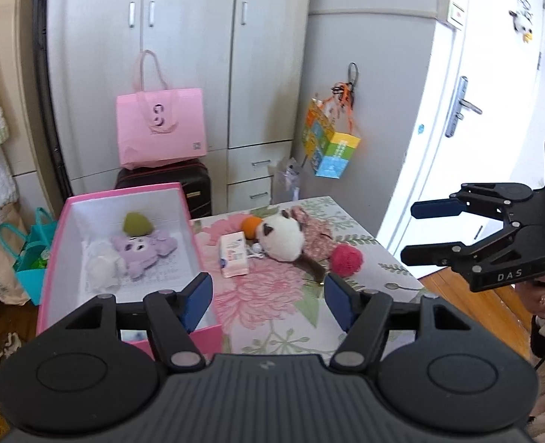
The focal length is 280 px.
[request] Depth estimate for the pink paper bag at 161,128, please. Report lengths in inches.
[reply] Looks like 34.2 inches.
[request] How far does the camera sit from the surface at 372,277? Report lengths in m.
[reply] It's about 0.474 meters away.
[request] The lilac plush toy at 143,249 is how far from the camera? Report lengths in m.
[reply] About 0.409 meters from the camera.
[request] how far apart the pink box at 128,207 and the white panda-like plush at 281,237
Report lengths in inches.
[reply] 10.5 inches or so.
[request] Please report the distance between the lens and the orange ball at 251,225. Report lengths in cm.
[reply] It's about 50.8 centimeters away.
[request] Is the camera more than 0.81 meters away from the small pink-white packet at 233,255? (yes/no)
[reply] no
